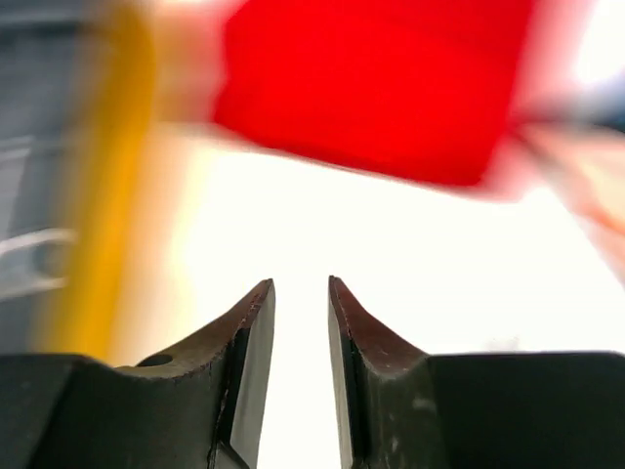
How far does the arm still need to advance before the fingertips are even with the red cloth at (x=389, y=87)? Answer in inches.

roughly 7.1in

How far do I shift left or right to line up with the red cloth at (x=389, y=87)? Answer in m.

right by 0.060m

